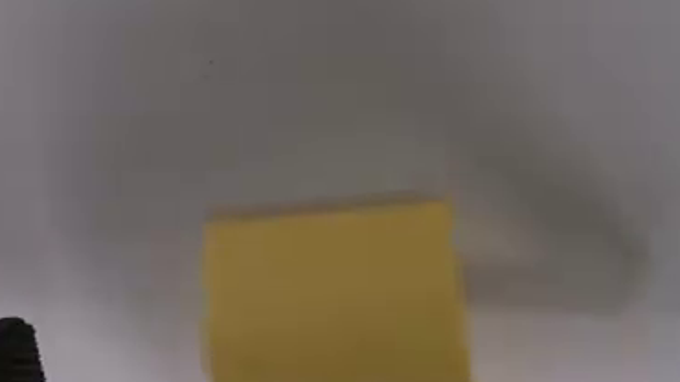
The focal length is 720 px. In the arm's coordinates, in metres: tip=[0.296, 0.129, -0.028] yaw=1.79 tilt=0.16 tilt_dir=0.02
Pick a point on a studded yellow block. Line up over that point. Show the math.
Studded yellow block: at (342, 322)
Where the gripper would land: (364, 355)
Offset right in the image ≈ -0.003 m
Offset up in the image ≈ 0.011 m
Image right, in the arm's axes = (cos(yaw), sin(yaw)) = (cos(1.79), sin(1.79)) = (-0.217, 0.976)
Image up, in the arm's axes = (-sin(yaw), cos(yaw)) = (-0.976, -0.217)
Move = offset right × image right + offset up × image up = -0.003 × (-0.217, 0.976) + 0.011 × (-0.976, -0.217) = (-0.010, -0.005) m
Target = tip + move = (0.296, 0.129) + (-0.010, -0.005) = (0.286, 0.124) m
Distance to move = √((-0.010)² + (-0.005)²) = 0.011 m
Lined up already (within 0.02 m)? 0.011 < 0.02, so yes
